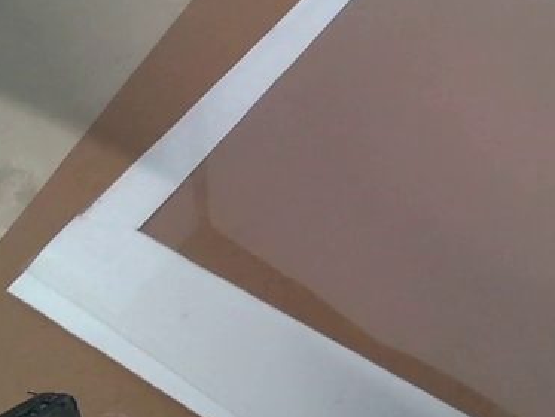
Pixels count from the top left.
Q1. Tell me the distance from the viewpoint to the surface at (337,192).
[a] 267 millimeters
[b] 405 millimeters
[c] 176 millimeters
A1. a

Q2. What is the true 3D distance from the surface at (207,320) to the surface at (278,277)?
[a] 34 millimeters
[b] 64 millimeters
[c] 9 millimeters
[d] 18 millimeters
A2. a

Q3. How far off is the surface at (354,303) from the surface at (337,192)?
[a] 56 millimeters
[b] 101 millimeters
A3. a

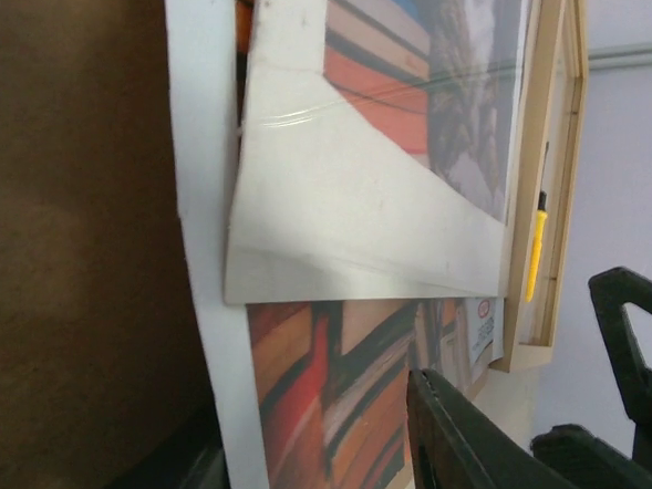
Q4. Tell me the distance from the viewpoint to the surface at (259,48).
[a] 149 millimeters
[b] 80 millimeters
A4. b

Q5. What is the true 3D distance from the surface at (540,347) to the surface at (262,76)?
[a] 259 millimeters
[b] 497 millimeters
[c] 135 millimeters
[d] 70 millimeters
A5. b

Q6. How far off is the surface at (507,440) from the surface at (537,118)?
[a] 102 millimeters
[b] 55 millimeters
[c] 344 millimeters
[d] 187 millimeters
A6. c

